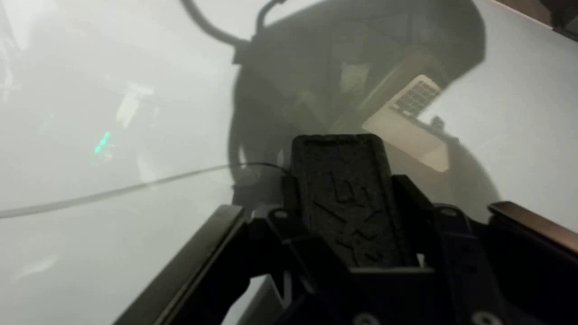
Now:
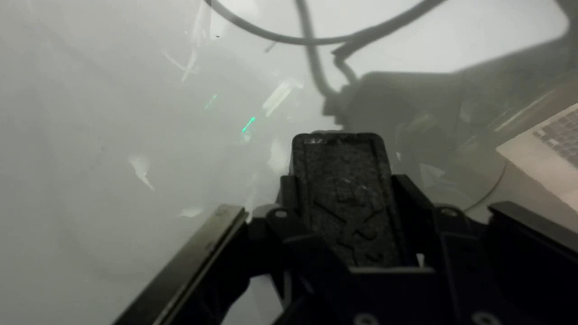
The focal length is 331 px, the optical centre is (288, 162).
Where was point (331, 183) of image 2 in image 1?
moved
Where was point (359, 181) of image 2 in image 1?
moved
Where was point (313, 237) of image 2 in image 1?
on the gripper
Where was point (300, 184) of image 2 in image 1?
on the gripper
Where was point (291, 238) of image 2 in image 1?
on the gripper
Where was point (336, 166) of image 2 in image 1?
moved
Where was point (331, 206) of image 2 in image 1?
moved
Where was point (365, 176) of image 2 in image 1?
moved
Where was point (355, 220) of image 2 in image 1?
moved
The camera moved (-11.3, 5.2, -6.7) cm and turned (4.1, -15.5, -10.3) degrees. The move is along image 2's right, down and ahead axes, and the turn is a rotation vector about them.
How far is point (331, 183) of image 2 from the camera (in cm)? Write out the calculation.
Same point in image 1: it moved, so can't triangulate
Estimated depth: about 15.7 cm
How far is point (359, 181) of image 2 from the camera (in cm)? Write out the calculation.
Same point in image 1: it moved, so can't triangulate
Estimated depth: about 15.9 cm
